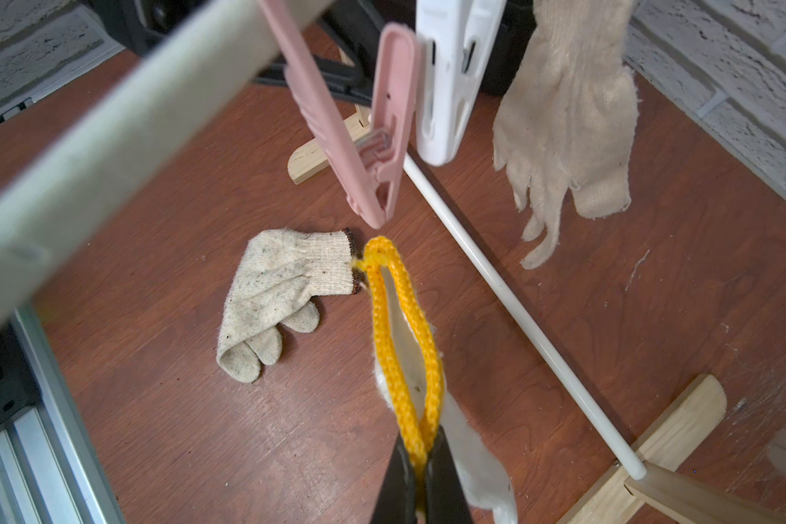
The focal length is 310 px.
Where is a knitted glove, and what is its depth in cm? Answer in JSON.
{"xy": [294, 266], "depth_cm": 30.0}
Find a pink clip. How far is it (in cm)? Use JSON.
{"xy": [392, 96], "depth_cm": 11.9}
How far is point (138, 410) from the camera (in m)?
0.30
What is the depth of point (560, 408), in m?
0.29
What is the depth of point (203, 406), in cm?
29.9
